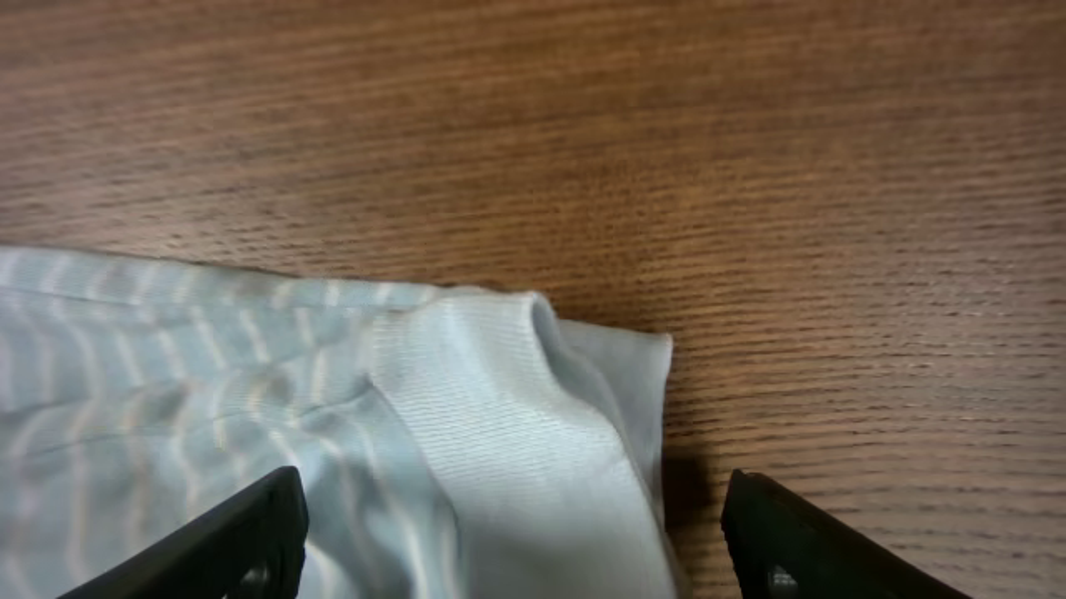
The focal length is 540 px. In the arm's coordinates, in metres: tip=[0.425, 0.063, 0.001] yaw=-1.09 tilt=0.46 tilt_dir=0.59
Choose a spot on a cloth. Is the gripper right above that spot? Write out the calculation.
Cloth: at (457, 410)
Spot straight below the gripper: (527, 491)
Offset right in the picture ≈ -0.014 m
Offset up in the picture ≈ 0.015 m
Picture right, in the arm's axes = (cos(yaw), sin(yaw)) = (cos(-1.09), sin(-1.09)) = (0.462, -0.887)
Picture up, in the arm's axes = (-sin(yaw), cos(yaw)) = (0.887, 0.462)
Move = offset right * picture right + offset up * picture up = -0.014 * (0.462, -0.887) + 0.015 * (0.887, 0.462) = (0.007, 0.019) m
Target = tip + move = (0.425, 0.063) + (0.007, 0.019) = (0.432, 0.082) m
Length of the move = sqrt(0.007^2 + 0.019^2) = 0.02025 m
Lined up (within 0.02 m)? 0.02025 >= 0.02, so no
